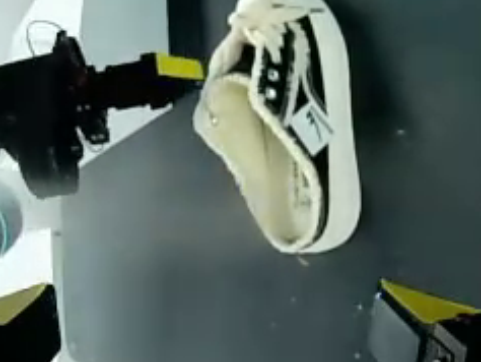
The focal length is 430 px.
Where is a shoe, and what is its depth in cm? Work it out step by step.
Position in the image: (270, 114)
Opposite edges: (195, 125), (351, 110)
Apparent size = √((351 - 195)² + (125 - 110)²) = 157 px
Real size ≈ 12.5 cm
Distance = focal length × real size / apparent size = 430 × 12.5 / 157 = 34.2 cm
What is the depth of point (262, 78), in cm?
32.0
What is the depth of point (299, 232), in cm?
34.4
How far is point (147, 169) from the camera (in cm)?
59.1
